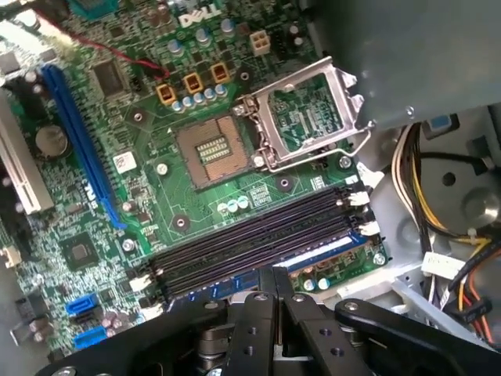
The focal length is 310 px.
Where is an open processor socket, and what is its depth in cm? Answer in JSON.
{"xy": [210, 150], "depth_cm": 20.4}
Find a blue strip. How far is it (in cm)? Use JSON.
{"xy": [325, 252], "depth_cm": 18.4}
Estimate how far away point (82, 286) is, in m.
0.211
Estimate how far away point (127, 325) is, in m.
0.214
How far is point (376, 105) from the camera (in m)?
0.167
